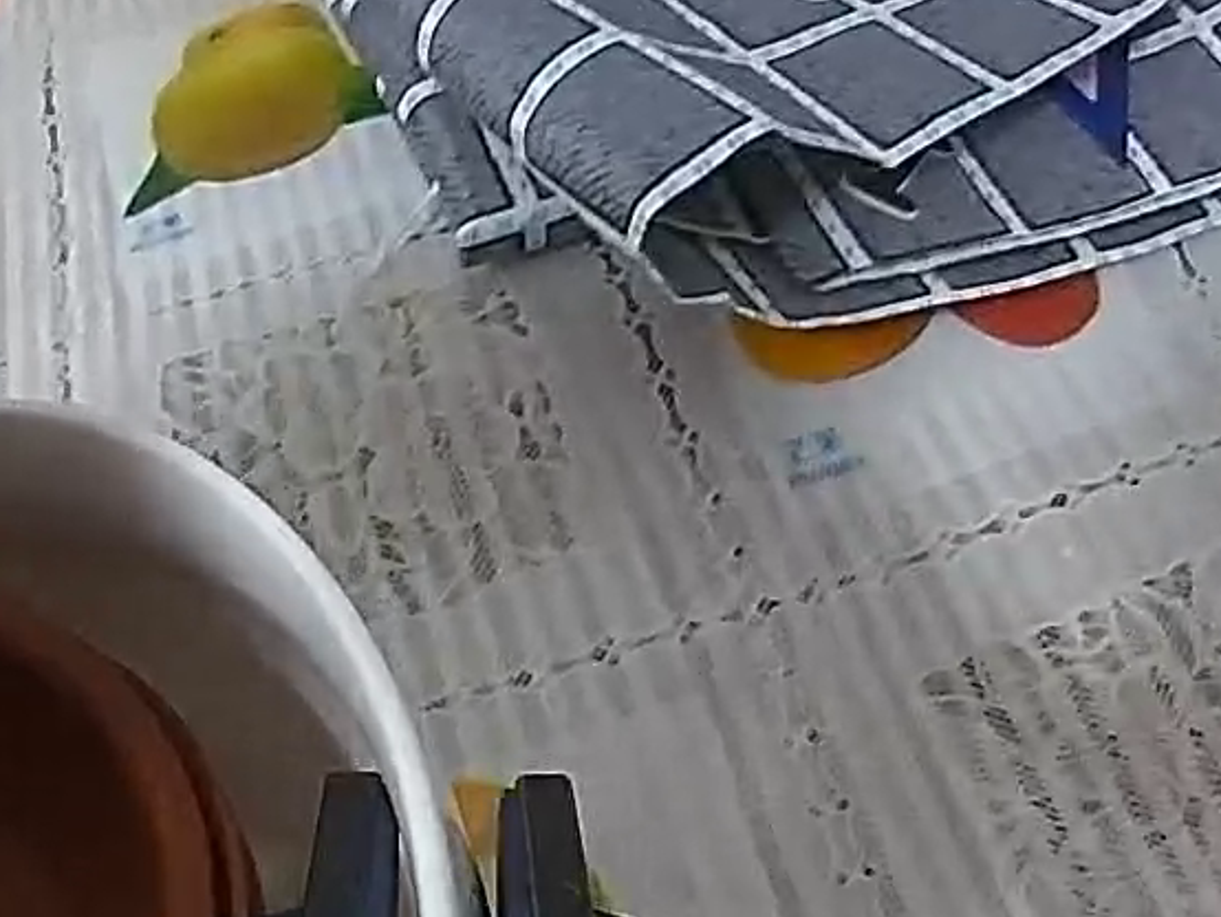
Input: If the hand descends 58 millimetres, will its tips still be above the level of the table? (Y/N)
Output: Y
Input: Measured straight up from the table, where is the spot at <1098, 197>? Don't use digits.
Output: sixteen millimetres
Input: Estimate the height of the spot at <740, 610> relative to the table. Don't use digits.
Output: zero millimetres
